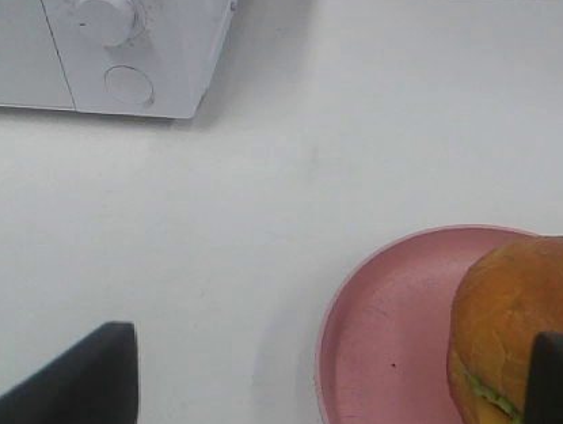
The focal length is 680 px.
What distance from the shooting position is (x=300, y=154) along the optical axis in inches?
20.59

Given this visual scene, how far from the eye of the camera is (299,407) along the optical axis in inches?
15.16

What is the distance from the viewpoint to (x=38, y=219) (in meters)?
0.488

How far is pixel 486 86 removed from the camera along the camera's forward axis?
57.3 centimetres

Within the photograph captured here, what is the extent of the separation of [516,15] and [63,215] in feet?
1.487

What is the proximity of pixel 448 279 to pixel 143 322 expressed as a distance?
192 mm

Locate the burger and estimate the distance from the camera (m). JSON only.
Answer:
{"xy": [560, 290], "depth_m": 0.301}

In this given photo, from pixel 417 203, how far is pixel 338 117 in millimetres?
110

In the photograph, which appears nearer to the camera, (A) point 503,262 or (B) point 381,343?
(A) point 503,262

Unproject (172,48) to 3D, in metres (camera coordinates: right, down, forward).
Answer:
(-0.075, -0.114, 0.481)

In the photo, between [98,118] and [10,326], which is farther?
[98,118]

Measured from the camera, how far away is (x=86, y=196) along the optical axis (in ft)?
1.646

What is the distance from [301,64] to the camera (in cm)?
59.9

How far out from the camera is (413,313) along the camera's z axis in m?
0.411

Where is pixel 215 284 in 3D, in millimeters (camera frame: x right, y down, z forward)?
(-42, 47, 444)

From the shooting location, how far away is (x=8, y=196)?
0.505m

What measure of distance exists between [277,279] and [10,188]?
211 millimetres

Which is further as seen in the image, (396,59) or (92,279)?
(396,59)
